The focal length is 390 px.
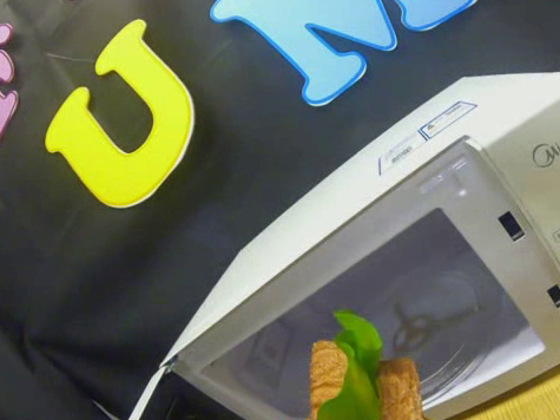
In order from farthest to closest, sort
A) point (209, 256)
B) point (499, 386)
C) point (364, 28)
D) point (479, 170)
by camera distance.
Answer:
point (209, 256) > point (364, 28) > point (499, 386) > point (479, 170)

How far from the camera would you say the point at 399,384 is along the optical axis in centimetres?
11.8

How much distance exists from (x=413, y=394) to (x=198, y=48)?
0.608 m

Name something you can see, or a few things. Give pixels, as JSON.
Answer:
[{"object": "open microwave", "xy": [426, 233]}]

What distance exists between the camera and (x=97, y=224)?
2.201 feet

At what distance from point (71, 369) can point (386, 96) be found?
94.1 centimetres

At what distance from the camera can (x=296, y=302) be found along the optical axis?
264 millimetres

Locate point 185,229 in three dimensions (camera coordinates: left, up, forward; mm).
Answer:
(163, -34, 634)

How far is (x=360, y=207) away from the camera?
0.752 feet

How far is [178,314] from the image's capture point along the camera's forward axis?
0.686 metres

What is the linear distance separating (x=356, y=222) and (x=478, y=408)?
0.245m

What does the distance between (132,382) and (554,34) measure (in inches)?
44.67

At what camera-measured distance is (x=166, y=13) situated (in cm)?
55.0

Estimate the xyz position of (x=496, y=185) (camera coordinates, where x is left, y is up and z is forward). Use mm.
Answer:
(-125, 20, 194)

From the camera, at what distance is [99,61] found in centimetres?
59.2

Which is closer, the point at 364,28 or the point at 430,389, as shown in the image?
the point at 430,389

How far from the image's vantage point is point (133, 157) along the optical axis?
614 mm

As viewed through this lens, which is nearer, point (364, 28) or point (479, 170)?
point (479, 170)
